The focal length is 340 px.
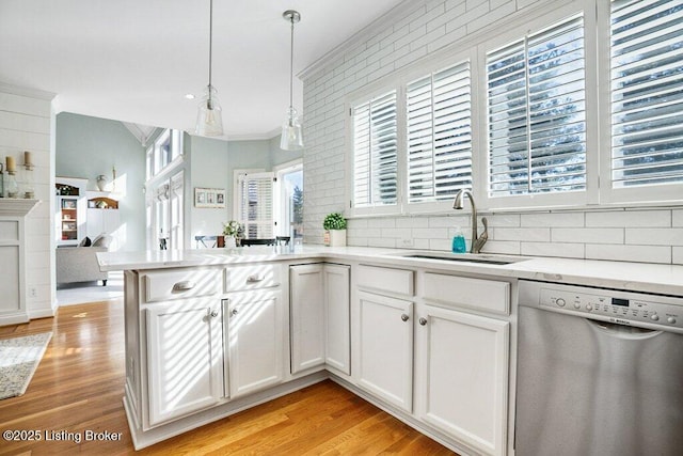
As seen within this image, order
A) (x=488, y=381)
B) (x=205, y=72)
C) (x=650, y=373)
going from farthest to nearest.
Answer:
1. (x=205, y=72)
2. (x=488, y=381)
3. (x=650, y=373)

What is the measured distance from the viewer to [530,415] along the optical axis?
1.26 metres

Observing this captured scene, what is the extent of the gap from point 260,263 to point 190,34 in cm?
221

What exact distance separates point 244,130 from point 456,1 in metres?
4.76

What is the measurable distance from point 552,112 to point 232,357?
2134mm

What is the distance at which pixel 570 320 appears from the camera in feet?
3.77

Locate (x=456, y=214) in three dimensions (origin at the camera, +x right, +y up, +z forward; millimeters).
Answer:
(722, 87, 2146)

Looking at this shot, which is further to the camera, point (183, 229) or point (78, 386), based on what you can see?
point (183, 229)

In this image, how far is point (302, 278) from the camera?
2.22 meters

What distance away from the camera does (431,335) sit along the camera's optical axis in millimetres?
1649

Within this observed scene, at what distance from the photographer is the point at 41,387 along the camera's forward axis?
2.36 meters

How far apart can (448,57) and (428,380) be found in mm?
1931

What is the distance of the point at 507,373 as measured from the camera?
4.46ft

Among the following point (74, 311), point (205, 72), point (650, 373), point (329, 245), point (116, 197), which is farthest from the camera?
point (116, 197)

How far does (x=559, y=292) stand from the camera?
1.17 m

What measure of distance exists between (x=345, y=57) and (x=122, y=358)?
3.25m

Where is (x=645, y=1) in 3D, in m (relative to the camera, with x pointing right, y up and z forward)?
(1.29, 0.96, 1.45)

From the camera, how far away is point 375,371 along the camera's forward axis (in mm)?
1965

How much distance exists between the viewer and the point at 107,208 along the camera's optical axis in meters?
9.08

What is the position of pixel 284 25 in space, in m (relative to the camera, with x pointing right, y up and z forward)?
(-0.46, 1.64, 2.75)

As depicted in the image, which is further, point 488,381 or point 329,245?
point 329,245

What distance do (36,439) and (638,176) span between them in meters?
3.16

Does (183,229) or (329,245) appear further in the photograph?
(183,229)
